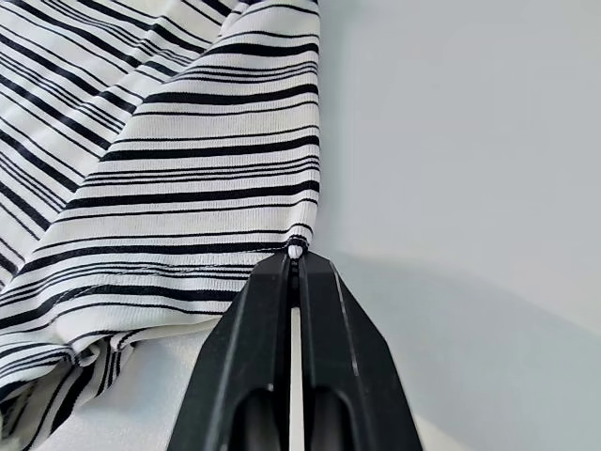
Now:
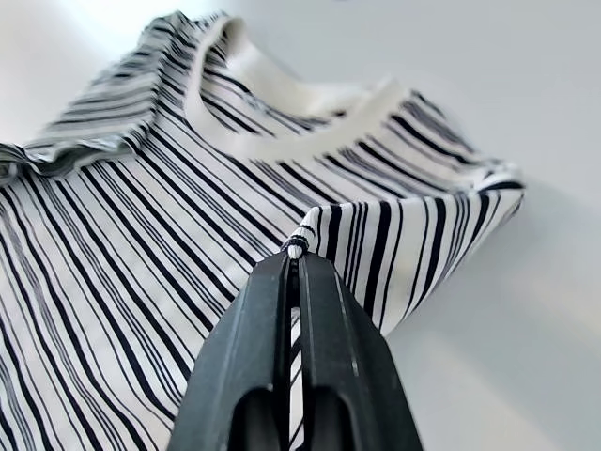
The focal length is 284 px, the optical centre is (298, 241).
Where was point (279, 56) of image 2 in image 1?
out of view
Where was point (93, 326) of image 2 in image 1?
out of view
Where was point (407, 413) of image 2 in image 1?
on the gripper
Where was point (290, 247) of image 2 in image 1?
on the gripper
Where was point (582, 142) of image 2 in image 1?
out of view
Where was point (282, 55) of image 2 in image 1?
out of view
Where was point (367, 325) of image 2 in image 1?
on the gripper
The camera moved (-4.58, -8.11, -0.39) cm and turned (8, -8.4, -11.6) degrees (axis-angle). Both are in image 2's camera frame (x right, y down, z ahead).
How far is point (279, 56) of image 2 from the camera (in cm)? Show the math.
Same point in image 1: out of view, so can't triangulate
Estimated depth ≈ 20.9 cm
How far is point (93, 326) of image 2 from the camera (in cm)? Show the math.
Same point in image 1: out of view, so can't triangulate
Estimated depth ≈ 15.5 cm
